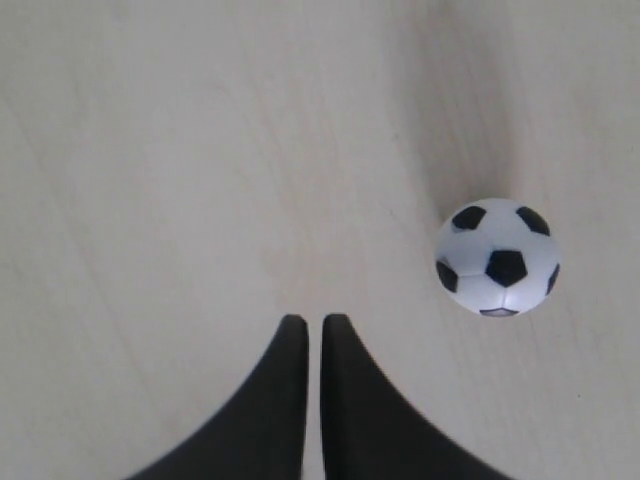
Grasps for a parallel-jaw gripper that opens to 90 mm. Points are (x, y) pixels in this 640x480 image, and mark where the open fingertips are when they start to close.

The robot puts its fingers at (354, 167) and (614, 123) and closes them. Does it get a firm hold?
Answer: No

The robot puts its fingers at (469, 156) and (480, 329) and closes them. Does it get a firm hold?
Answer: Yes

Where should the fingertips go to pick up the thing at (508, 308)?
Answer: [[415, 301], [555, 185]]

